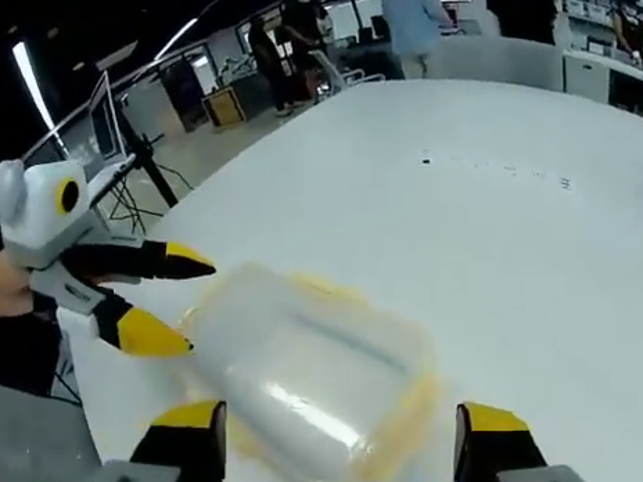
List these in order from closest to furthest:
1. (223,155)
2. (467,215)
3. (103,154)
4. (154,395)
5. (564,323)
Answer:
(564,323), (154,395), (467,215), (103,154), (223,155)

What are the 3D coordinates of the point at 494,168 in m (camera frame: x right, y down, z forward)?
(0.243, -0.109, 0.355)

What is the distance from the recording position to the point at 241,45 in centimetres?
462.6

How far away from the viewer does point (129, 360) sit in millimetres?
294

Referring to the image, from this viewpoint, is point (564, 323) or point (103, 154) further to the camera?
point (103, 154)

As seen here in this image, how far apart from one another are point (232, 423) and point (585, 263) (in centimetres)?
36.2

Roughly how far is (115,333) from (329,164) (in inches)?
16.77

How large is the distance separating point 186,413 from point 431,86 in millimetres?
960

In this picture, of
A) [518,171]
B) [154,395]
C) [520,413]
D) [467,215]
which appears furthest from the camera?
[518,171]

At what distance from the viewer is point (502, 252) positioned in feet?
0.811

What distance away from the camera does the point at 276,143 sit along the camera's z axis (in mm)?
692

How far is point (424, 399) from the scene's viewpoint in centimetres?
17.5

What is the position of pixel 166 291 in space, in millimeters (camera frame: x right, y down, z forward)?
(-222, 68, 372)

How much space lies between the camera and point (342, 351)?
0.228 metres

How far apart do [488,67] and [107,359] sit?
3.855ft

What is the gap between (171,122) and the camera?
4.956 m

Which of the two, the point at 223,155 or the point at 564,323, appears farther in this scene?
the point at 223,155

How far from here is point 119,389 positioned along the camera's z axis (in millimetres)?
261

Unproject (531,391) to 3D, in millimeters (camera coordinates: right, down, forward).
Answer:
(149, 104, 147)

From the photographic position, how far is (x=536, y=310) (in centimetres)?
19.0

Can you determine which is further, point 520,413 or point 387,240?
point 387,240

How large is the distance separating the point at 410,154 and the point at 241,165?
391 millimetres

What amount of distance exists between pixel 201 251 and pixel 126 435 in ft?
0.929
